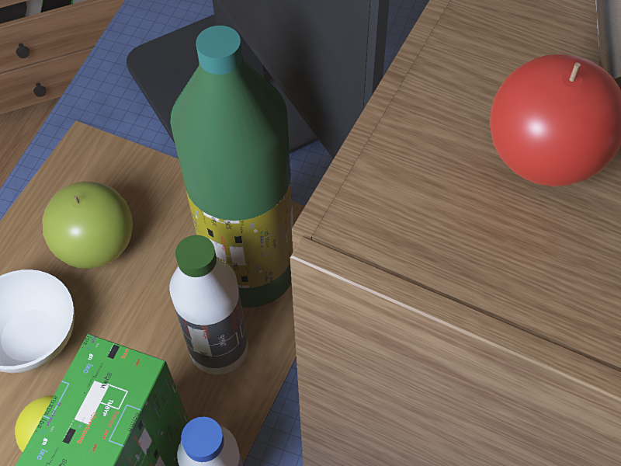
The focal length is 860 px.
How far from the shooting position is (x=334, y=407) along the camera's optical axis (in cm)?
57.0

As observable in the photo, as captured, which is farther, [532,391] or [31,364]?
[31,364]

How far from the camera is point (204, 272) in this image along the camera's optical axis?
649 millimetres

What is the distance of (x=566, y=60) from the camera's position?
41.1cm

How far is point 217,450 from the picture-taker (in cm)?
62.3

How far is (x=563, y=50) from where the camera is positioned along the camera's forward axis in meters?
0.49

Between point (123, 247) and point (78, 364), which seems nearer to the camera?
point (78, 364)

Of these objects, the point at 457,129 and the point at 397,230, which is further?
the point at 457,129

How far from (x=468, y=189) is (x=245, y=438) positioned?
39.6 cm

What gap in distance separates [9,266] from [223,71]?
0.38 m

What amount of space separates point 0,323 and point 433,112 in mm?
514

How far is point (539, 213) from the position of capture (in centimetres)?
43.5

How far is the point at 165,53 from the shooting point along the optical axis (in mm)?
979

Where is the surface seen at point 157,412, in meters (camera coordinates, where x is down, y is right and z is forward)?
(0.132, -0.113, 0.632)

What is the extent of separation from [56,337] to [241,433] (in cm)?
19.9

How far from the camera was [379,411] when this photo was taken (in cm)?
53.6

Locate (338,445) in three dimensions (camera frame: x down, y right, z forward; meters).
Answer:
(0.157, 0.021, 0.633)
